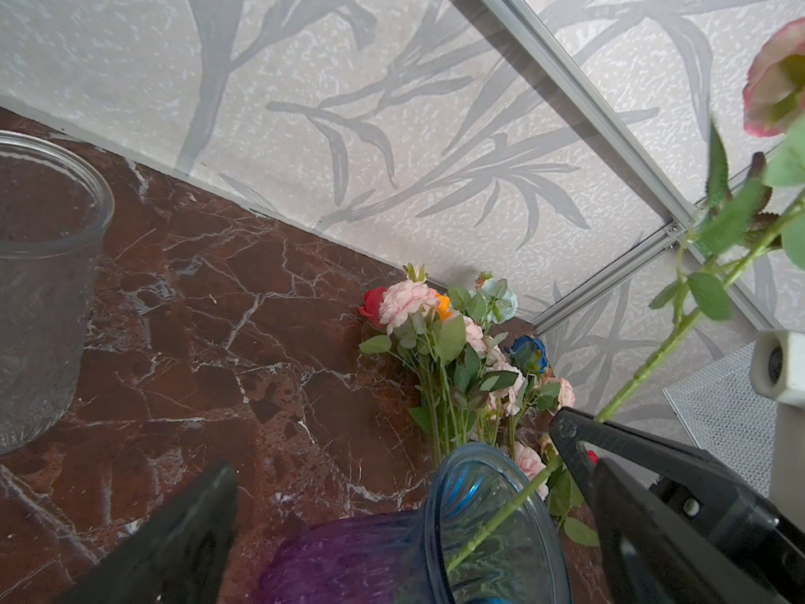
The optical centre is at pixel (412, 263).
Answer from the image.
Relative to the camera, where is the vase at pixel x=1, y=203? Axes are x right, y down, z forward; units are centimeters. (-18.9, -2.7, 17.3)
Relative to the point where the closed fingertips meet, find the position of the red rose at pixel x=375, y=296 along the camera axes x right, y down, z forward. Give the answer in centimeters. (-5.2, -1.0, 43.9)
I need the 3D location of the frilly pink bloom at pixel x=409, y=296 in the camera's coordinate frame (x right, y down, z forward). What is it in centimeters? (-0.5, 3.7, 48.4)
